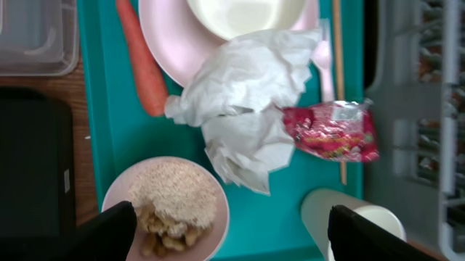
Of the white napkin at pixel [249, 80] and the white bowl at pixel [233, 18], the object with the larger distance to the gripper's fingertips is the white bowl.
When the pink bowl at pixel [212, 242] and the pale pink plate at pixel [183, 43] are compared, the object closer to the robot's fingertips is the pink bowl.
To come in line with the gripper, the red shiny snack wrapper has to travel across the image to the left.
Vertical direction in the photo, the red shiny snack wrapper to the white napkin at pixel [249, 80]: up.
